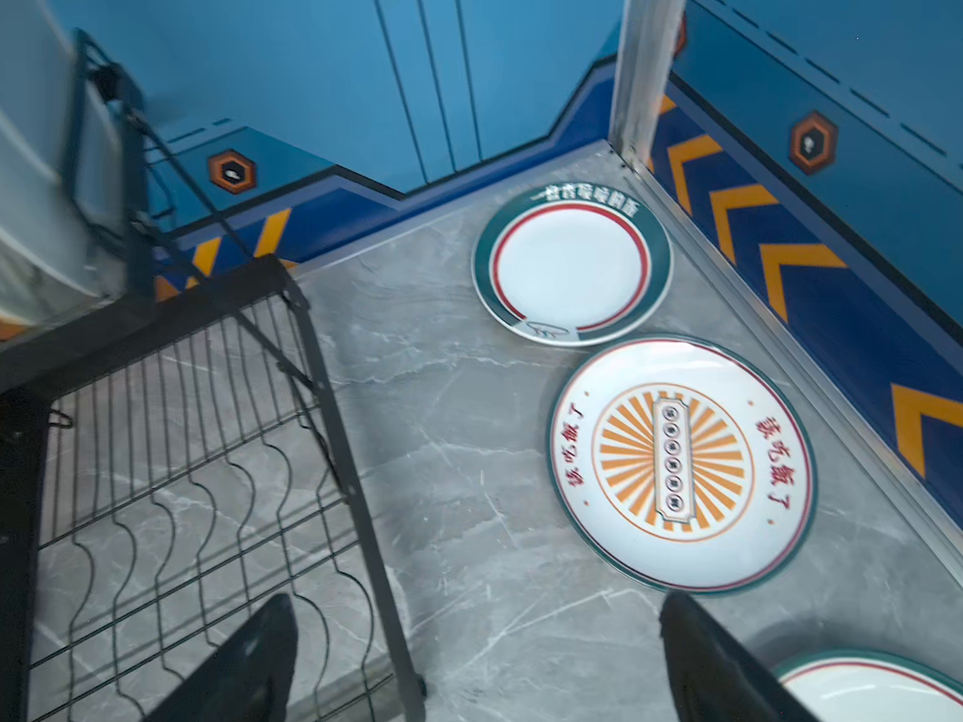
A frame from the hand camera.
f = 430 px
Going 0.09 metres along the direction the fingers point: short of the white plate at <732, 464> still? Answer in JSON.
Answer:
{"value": true}
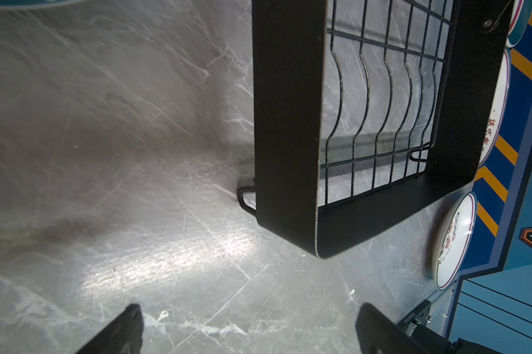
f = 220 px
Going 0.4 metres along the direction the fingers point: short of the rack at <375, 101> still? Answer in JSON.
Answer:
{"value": false}
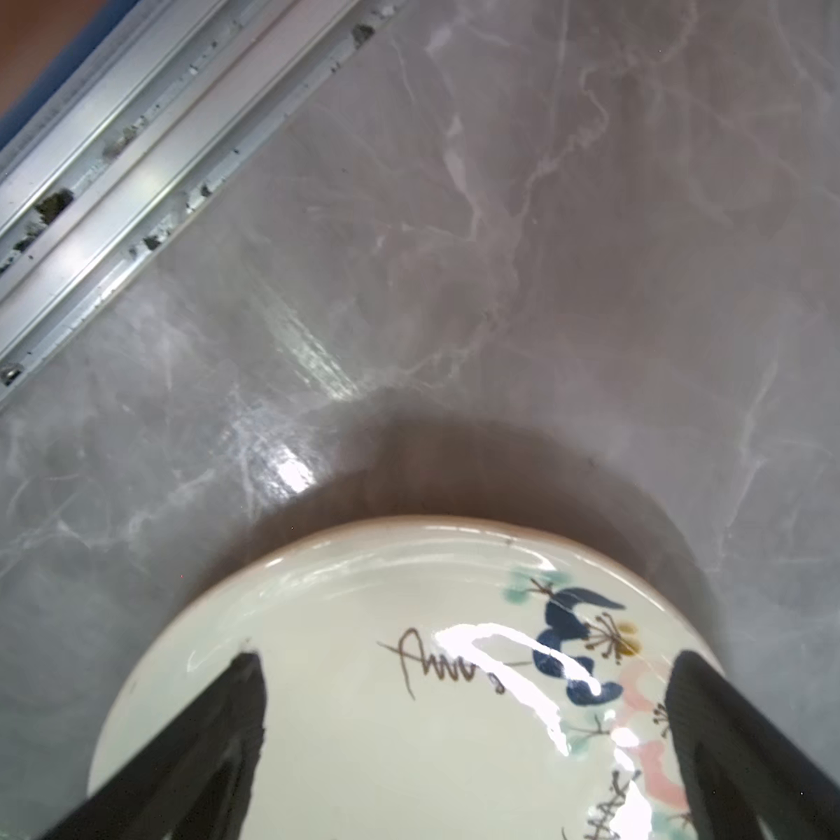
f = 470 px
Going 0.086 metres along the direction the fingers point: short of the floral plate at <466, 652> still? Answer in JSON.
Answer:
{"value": false}
